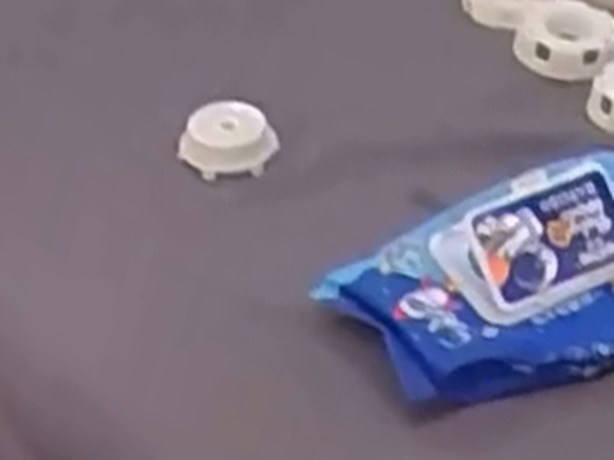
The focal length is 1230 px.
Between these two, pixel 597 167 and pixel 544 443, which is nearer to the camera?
pixel 544 443

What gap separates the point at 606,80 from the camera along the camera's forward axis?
738 mm

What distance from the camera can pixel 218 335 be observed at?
616mm

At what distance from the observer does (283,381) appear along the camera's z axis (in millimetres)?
590

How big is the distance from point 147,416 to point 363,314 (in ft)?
0.36

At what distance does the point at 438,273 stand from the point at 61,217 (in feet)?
0.69

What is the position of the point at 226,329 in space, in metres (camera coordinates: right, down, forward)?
(-0.040, 0.051, 0.620)

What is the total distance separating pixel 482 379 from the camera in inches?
21.66

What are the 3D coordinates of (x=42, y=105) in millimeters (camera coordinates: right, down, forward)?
(-148, -69, 694)

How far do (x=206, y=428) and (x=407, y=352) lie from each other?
0.10 meters

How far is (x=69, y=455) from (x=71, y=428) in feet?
0.04

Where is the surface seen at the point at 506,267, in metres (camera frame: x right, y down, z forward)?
(0.092, 0.018, 0.567)

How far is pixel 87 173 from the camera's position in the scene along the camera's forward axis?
27.04 inches

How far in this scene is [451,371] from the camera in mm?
538

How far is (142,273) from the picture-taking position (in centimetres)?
65.0

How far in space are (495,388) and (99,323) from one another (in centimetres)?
19.7

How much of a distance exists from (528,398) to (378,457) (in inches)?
2.93

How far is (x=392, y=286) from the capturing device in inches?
22.60

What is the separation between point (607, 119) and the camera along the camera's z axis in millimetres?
729

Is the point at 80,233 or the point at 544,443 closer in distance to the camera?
the point at 544,443
